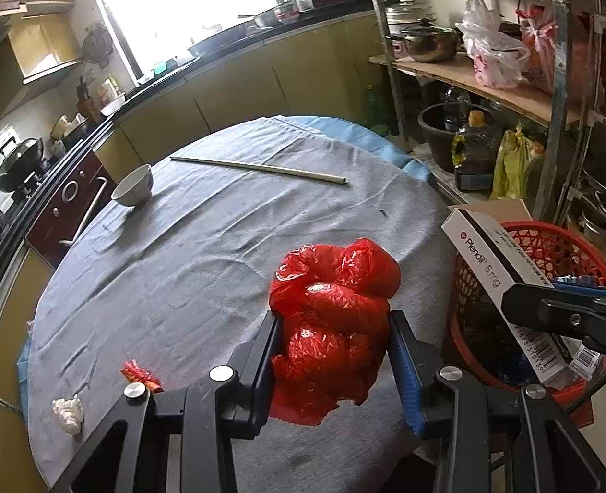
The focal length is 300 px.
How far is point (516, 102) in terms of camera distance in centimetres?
43.9

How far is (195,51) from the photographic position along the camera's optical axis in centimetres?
124.1

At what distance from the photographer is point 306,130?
544mm

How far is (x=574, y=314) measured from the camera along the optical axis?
2.87 inches

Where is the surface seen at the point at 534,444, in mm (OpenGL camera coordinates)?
(52, -47, -40)

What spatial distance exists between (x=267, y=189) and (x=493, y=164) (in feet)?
2.258

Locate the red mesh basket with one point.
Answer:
[567, 244]

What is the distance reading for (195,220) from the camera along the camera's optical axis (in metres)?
0.462

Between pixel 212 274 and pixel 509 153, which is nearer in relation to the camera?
pixel 212 274

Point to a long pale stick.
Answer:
[268, 169]

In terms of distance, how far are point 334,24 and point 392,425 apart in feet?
5.235

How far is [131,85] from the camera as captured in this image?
5.005ft

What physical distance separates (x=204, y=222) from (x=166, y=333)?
19.1 cm

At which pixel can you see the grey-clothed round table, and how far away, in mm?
(217,249), 391 mm

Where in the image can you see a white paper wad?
[68, 412]

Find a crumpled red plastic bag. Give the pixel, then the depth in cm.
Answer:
(332, 321), 10.3 cm

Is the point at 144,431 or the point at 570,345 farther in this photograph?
the point at 570,345

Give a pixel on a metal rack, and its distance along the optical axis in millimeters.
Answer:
(557, 71), 286 millimeters

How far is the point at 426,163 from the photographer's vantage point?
1.002 m

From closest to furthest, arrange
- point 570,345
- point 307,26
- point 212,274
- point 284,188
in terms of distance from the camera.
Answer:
point 570,345 → point 212,274 → point 284,188 → point 307,26

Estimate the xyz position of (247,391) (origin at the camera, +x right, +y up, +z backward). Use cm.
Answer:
(-1.6, -4.1, -7.5)

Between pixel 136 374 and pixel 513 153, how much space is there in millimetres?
846

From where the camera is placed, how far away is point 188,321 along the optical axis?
322mm
